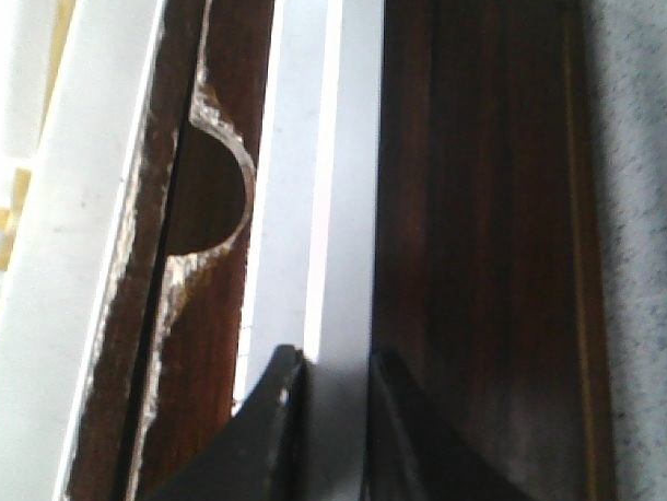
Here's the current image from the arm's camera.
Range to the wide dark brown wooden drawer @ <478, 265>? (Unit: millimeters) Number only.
221
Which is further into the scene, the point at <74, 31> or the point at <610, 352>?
point at <610, 352>
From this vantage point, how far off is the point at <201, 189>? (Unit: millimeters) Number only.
187
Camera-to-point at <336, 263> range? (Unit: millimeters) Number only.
100
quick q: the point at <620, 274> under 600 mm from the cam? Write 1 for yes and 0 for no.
1
